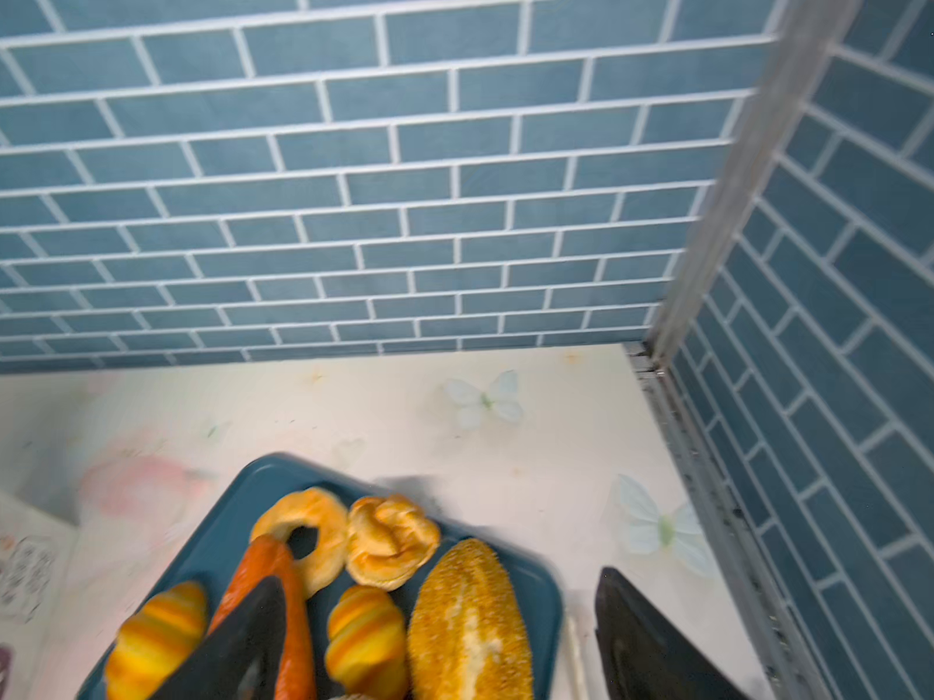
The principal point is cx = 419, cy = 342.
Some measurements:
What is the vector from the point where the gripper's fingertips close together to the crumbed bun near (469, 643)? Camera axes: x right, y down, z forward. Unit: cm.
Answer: (2.8, 15.1, 21.4)
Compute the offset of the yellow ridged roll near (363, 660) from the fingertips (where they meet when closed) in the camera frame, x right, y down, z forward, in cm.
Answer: (-5.5, 16.9, 22.1)
